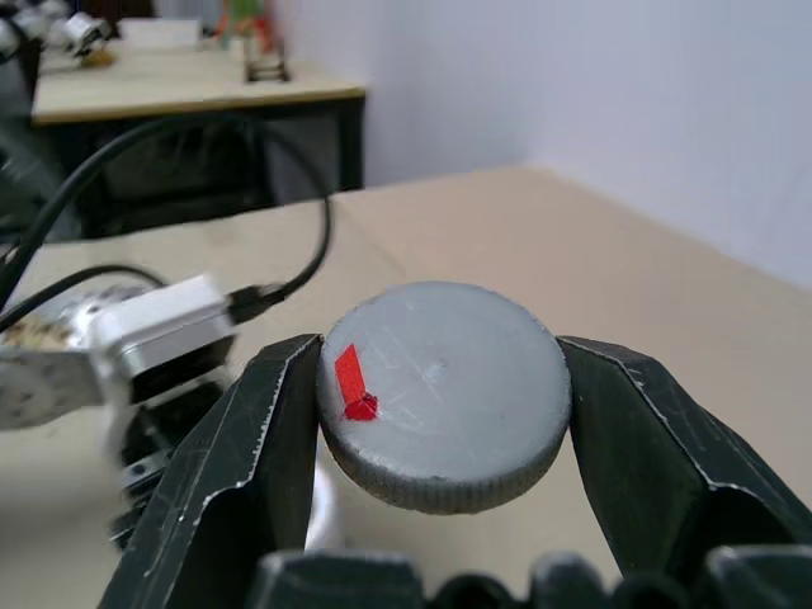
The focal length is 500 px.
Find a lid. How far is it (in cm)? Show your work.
Pixel: (444, 393)
Endpoints: (317, 398), (571, 398)
Size in the image = 571 - 317 = 254 px
Real size ≈ 4.5 cm
Depth = focal length * real size / size in the image = 500 * 4.5 / 254 = 8.9 cm
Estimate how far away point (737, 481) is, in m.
0.06
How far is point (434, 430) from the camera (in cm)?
8.2
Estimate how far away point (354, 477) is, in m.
0.09
